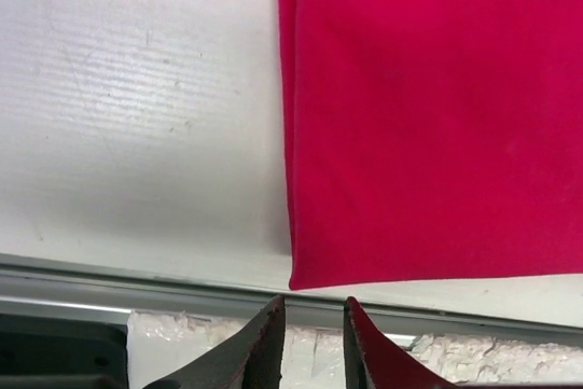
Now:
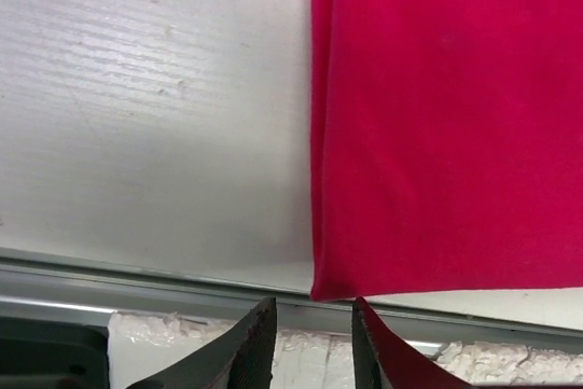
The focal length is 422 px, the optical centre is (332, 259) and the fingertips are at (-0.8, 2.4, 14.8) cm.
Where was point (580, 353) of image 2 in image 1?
[540, 343]
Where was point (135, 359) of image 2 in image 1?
[150, 352]
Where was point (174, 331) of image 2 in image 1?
[183, 327]
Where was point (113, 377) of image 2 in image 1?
[131, 368]
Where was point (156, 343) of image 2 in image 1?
[168, 338]
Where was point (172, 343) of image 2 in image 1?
[182, 337]
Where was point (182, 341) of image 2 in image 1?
[190, 335]
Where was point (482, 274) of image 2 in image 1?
[433, 265]
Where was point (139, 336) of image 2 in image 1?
[154, 332]
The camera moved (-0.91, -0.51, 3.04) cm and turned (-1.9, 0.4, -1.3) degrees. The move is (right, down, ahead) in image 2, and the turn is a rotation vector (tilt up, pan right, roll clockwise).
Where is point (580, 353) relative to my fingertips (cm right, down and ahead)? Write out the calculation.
Match in image 1: (540, 343)
Lens distortion: small
With the camera's turn undone = (540, 343) rotated by (1.9, -0.4, 1.3) degrees = (533, 333)
Disparity in x = 533 − 580 = -47 px
Pixels from centre = 533 − 332 = 201 px
Depth = (focal length × move right − pixels from centre × move ahead) ÷ disparity = (422 × (-0.91) − 201 × 3.04) ÷ (-47) = (-384.02 − 611.04) ÷ (-47) = -995.06 ÷ (-47) = 21.2 cm
Right of the camera ≈ 12.6 cm
Down from the camera ≈ 4.8 cm
From the fingertips = (right, down, depth) − fingertips = (12.6, 4.8, 21.2) − (-0.8, 2.4, 14.8) = (13.4, 2.4, 6.4) cm
Would closing now pinch that exact spot? no
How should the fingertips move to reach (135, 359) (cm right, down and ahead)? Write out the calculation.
Match in image 1: (150, 352)
Lens distortion: small
With the camera's turn undone = (150, 352) rotated by (1.9, -0.4, 1.3) degrees = (146, 334)
Disparity in y = 334 − 359 = -25 px
Pixels from centre = 334 − 259 = 75 px
Depth = (focal length × move down − pixels from centre × move ahead) ÷ disparity = (422 × (-0.51) − 75 × 3.04) ÷ (-25) = (-215.22 − 228) ÷ (-25) = -443.22 ÷ (-25) = 17.7 cm
Right of the camera = (x − centre x) × depth ÷ focal length = (135 − 332) × 17.7 ÷ 422 = -8.3 cm
Down from the camera = (y − centre y) × depth ÷ focal length = (359 − 259) × 17.7 ÷ 422 = 4.2 cm
From the fingertips = (right, down, depth) − fingertips = (-8.3, 4.2, 17.7) − (-0.8, 2.4, 14.8) = (-7.5, 1.8, 2.9) cm
Would closing now pinch that exact spot? no
